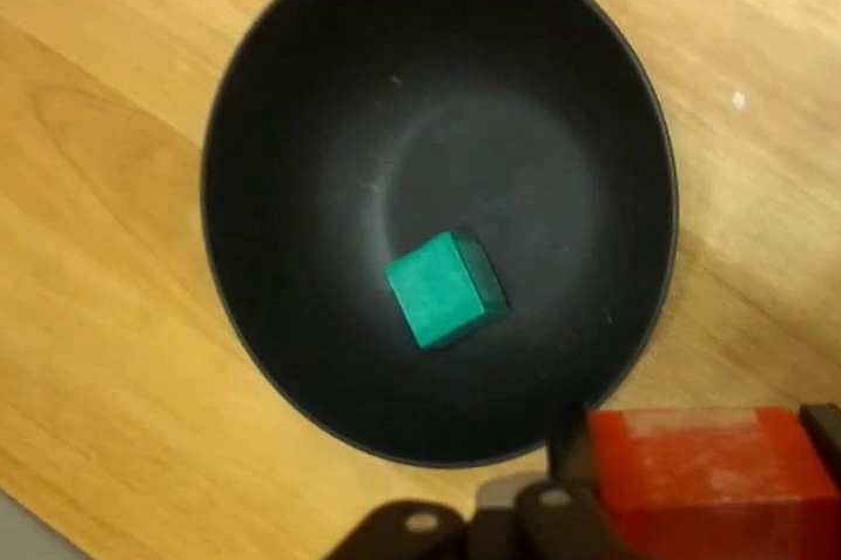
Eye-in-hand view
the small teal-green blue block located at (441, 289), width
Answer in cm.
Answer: about 3.8 centimetres
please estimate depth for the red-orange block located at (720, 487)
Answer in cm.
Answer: about 14.1 centimetres
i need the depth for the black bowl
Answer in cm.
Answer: about 33.6 centimetres
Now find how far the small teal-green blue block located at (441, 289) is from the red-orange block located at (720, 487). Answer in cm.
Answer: about 20.7 centimetres
